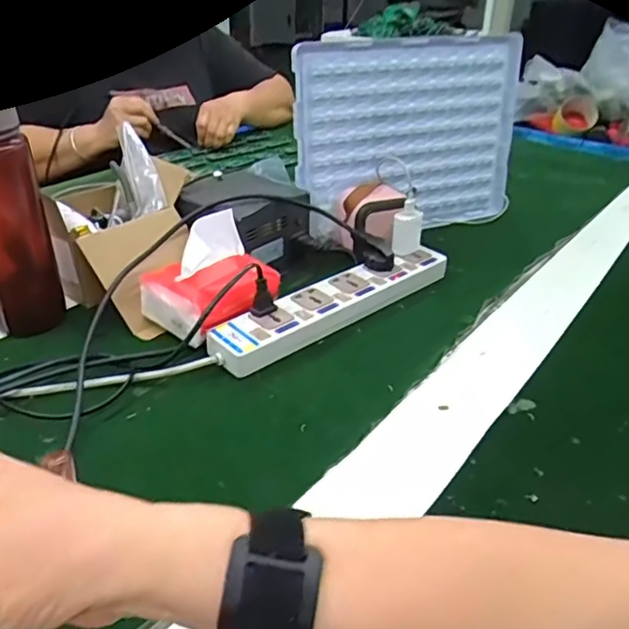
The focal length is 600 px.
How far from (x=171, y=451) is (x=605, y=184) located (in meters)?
0.814

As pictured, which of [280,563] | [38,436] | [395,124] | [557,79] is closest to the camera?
[280,563]

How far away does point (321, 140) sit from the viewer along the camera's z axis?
767 millimetres

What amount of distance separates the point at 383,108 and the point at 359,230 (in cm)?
18.7

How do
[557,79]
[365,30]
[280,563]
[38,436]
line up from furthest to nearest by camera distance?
[365,30] > [557,79] > [38,436] > [280,563]

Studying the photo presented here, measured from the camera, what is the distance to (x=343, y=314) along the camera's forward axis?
2.036 feet

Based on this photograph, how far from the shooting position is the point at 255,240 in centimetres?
68.7

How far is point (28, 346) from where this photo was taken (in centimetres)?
61.8

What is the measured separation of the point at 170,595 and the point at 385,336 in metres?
0.434

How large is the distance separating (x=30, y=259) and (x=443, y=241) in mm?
509

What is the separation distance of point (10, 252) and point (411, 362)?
41.1 centimetres

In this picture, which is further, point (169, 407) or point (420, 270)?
point (420, 270)

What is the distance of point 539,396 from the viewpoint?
55.2 cm

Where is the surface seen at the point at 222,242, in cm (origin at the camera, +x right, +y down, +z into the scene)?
(-9.7, -7.5, 62.7)

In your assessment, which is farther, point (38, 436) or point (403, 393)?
point (403, 393)

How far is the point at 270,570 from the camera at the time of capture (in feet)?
0.726

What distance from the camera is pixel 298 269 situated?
0.752m

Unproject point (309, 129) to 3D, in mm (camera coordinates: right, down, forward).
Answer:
(-7, -234, 754)

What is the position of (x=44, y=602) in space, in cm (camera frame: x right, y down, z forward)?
(-9.6, 10.3, 21.3)

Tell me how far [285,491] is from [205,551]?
0.229 m

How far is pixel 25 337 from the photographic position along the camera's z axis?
62.6 cm

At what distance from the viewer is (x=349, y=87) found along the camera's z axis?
2.451 ft

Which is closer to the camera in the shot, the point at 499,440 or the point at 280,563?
the point at 280,563
